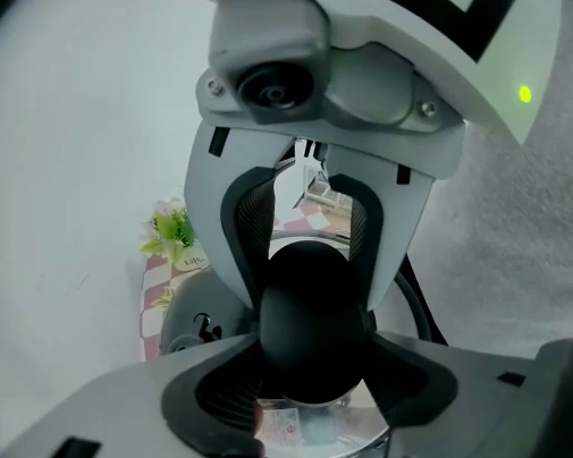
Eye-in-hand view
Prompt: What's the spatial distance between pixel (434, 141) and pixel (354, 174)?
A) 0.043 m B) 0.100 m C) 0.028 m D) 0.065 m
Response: A)

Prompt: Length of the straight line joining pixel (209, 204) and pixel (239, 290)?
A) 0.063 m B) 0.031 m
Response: A)

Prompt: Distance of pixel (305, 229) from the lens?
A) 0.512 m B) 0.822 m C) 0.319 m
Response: A)

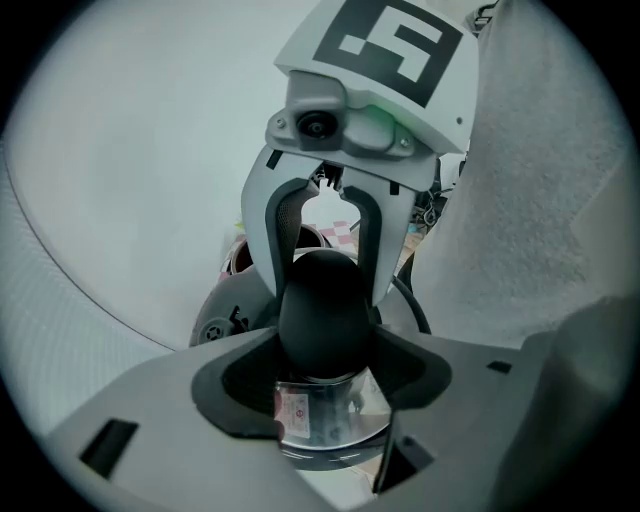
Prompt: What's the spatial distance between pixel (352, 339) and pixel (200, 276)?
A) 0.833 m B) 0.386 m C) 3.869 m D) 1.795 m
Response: A)

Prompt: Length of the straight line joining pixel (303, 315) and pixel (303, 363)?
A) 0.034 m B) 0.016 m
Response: A)

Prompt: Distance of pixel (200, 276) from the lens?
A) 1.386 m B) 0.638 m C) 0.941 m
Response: B)

